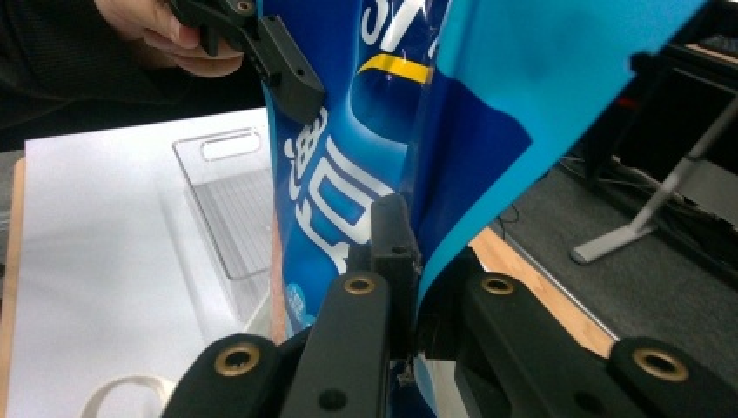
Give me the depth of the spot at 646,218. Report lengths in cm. 151.0 cm
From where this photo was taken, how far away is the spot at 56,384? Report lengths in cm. 33.5 cm
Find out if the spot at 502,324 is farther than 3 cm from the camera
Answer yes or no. yes
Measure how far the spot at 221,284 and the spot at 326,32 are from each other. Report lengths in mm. 368 mm
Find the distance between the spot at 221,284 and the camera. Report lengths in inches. 17.0 in
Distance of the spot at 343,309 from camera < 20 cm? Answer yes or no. yes
